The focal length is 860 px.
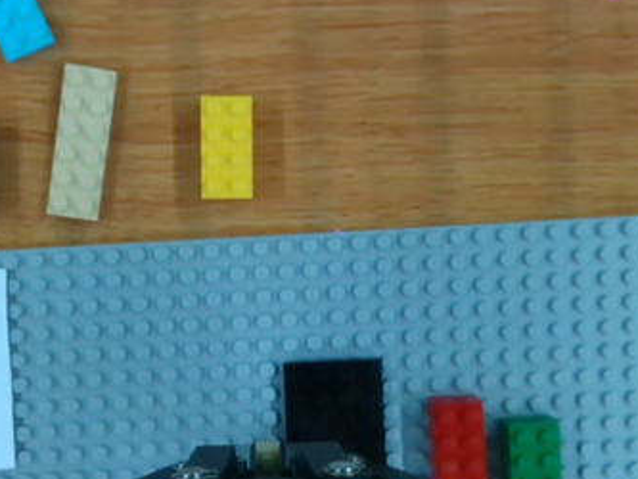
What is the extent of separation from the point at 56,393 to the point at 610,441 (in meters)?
0.181

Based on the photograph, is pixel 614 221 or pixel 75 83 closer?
pixel 75 83

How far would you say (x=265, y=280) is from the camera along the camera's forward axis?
0.916 ft

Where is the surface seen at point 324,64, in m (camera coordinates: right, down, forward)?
(0.002, -0.056, 0.277)

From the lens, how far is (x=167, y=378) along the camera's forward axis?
278 millimetres

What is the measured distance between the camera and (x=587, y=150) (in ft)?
0.935

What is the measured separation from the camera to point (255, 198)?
10.96 inches

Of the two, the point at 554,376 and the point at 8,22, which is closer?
the point at 8,22

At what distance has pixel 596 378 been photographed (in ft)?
0.950

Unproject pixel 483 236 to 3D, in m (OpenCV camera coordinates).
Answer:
(0.053, -0.001, 0.282)

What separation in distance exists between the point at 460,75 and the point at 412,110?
1.9cm

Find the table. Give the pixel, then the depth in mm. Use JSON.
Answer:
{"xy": [518, 71], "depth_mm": 282}

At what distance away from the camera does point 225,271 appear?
279 mm

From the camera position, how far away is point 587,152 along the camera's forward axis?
285 millimetres

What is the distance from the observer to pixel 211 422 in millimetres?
282

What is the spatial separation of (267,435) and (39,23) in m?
0.150

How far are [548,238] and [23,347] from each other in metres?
0.173
